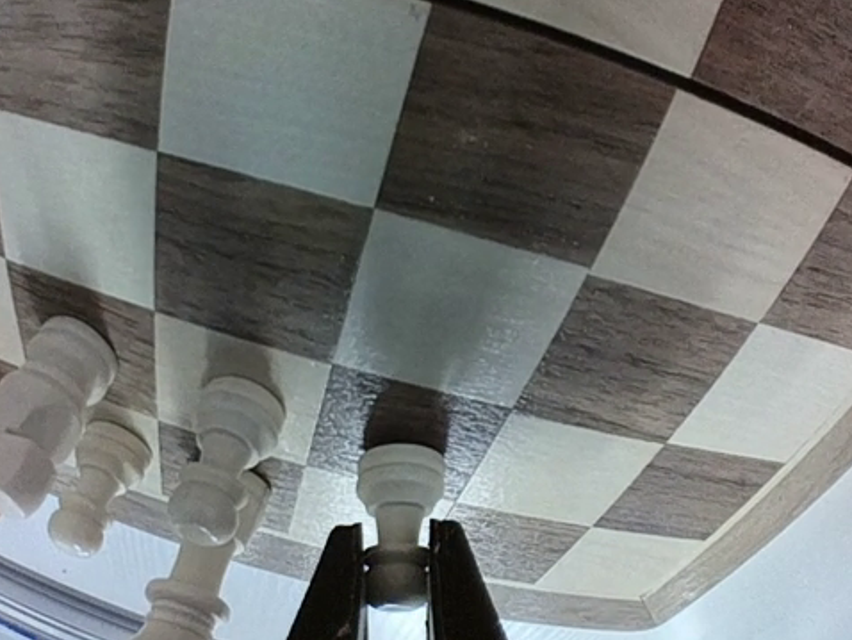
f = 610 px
Estimate how much forward motion is left before the fingertips come level with the pawn at (113, 455). Depth-wise, along the approach, the pawn at (113, 455) lies in front of the fingers by 19 mm.
Should the hand be moved left or right to match up with the pawn at (113, 455)? To bring the tool in line with the pawn at (113, 455), nudge it left.
